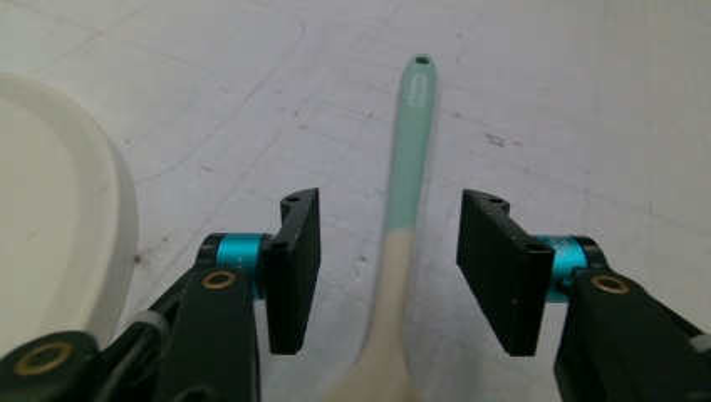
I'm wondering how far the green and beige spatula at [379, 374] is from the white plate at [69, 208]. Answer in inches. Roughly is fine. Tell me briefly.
4 inches
